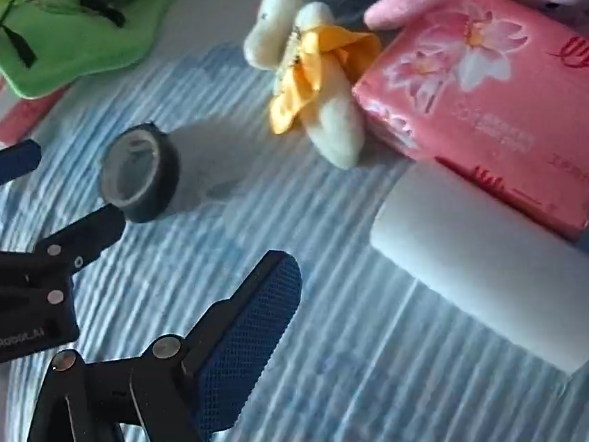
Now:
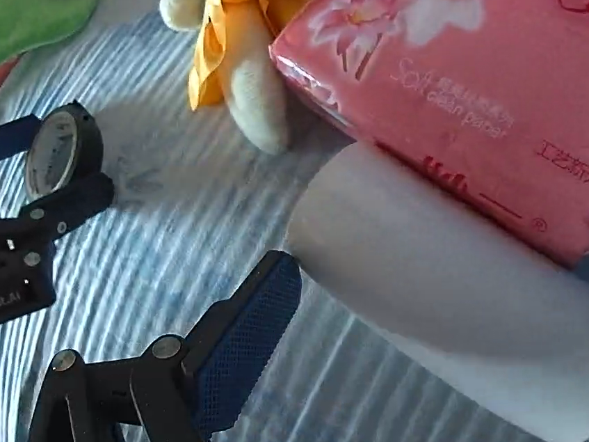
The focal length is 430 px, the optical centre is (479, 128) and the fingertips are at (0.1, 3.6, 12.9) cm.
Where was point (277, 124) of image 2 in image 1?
[357, 145]
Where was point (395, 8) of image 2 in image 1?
[449, 64]
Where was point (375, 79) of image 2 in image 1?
[439, 113]
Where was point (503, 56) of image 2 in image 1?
[526, 98]
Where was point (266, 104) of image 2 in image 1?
[351, 130]
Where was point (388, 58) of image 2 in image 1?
[447, 99]
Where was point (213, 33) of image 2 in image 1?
[303, 75]
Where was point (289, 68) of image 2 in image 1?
[372, 104]
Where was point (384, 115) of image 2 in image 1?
[447, 138]
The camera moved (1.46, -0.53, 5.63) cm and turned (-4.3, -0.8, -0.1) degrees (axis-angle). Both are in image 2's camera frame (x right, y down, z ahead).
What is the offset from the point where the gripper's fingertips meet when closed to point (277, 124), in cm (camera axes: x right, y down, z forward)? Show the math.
In image 1: (357, 145)
Lens distortion: too large to triangulate
Estimated depth ≈ 13.4 cm
Right of the camera ≈ -6.8 cm
Down from the camera ≈ -0.1 cm
From the fingertips = (right, down, depth) - fingertips = (-6.8, -0.1, 13.4) - (0.1, 3.6, 12.9) = (-6.9, -3.7, 0.5) cm
Would closing now pinch that exact spot? no
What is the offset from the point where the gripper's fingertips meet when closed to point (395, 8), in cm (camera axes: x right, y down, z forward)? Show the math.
In image 1: (449, 64)
Lens distortion: small
With the camera's turn undone = (449, 64) rotated by (4.3, 0.8, 0.1) degrees = (455, 31)
Disparity in x = 455 - 395 = 60 px
Pixels from centre = 455 - 479 = -24 px
Depth = (focal length × move right - pixels from centre × move ahead) / disparity = (430 × 1.46 - (-24) × 5.63) / 60 = (627.8 - (-135.12)) / 60 = 762.92 / 60 = 12.7 cm
Right of the camera ≈ -2.6 cm
Down from the camera ≈ -3.7 cm
From the fingertips = (right, down, depth) - fingertips = (-2.6, -3.7, 12.7) - (0.1, 3.6, 12.9) = (-2.7, -7.3, -0.2) cm
Would closing now pinch that exact spot? no
